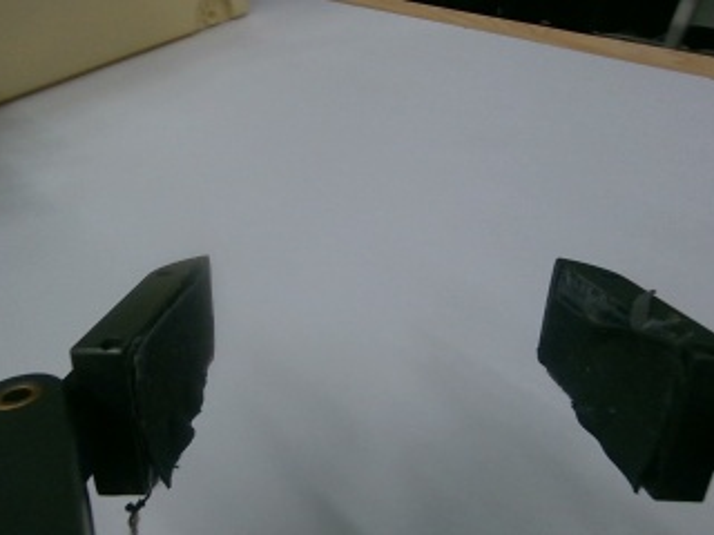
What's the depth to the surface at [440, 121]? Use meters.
0.333m

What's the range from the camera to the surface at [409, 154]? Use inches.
12.0in

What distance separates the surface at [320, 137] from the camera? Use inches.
12.8in

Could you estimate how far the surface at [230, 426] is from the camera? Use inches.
7.0in

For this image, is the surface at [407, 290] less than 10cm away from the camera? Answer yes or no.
no

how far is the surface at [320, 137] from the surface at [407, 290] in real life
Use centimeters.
14.8cm

